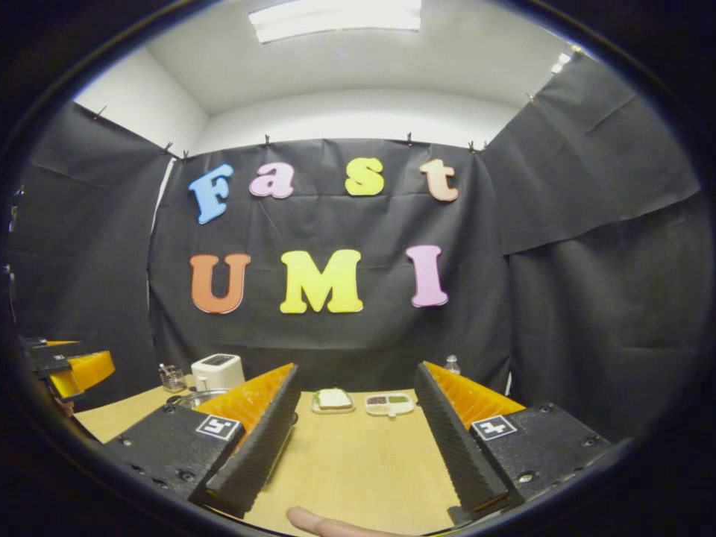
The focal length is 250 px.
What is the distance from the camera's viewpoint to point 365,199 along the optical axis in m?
1.104

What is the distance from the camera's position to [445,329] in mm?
961

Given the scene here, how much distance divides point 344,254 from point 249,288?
466mm

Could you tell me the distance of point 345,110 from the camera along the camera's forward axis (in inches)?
57.75

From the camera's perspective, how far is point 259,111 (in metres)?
1.267

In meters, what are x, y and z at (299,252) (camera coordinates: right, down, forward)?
(-0.260, -0.082, 1.039)

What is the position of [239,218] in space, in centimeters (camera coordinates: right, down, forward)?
(-61.9, -30.2, 111.4)

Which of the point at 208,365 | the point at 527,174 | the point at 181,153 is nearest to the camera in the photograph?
the point at 208,365

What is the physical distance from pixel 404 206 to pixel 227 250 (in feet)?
2.975

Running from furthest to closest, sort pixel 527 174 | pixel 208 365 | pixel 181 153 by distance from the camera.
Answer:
pixel 181 153
pixel 527 174
pixel 208 365

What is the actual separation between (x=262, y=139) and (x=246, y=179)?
0.388m

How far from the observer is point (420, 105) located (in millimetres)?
1418

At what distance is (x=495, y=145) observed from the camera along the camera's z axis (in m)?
1.014

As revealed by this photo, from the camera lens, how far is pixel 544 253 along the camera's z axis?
77.0 cm

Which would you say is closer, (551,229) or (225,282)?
(551,229)

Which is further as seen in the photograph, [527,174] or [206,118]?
[206,118]

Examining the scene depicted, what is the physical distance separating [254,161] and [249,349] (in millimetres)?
1145

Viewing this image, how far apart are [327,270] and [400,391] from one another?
63.3 cm

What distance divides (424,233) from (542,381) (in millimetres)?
942

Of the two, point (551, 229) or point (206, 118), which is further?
point (206, 118)

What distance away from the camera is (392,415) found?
0.563m

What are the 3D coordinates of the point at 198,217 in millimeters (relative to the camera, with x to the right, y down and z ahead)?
(-848, -316, 1047)

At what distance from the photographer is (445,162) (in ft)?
3.781
